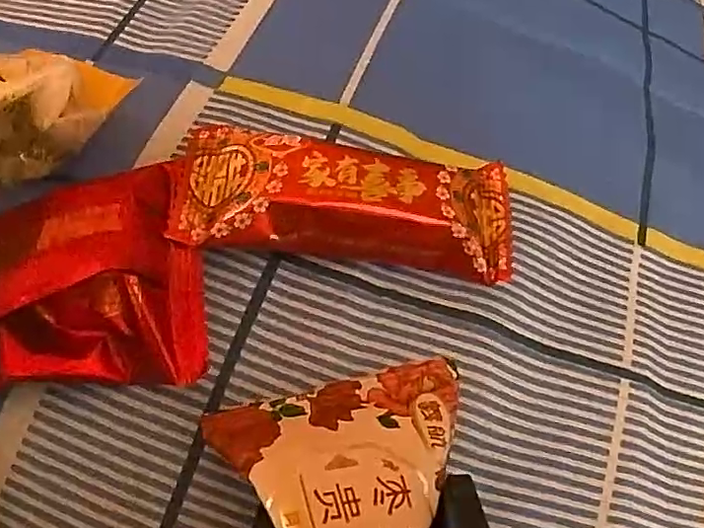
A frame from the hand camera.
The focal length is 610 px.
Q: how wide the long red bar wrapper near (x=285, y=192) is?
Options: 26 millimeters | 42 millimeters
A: 26 millimeters
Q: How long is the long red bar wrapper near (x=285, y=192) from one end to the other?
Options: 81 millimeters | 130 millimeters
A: 81 millimeters
